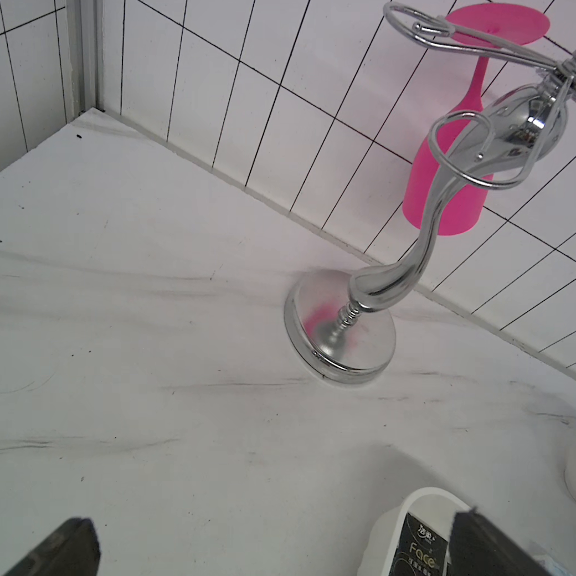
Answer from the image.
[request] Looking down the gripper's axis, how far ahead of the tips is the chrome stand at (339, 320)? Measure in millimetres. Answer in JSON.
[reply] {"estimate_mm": 335}
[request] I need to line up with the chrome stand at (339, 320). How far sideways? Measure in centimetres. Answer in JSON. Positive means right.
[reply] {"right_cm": 9.3}
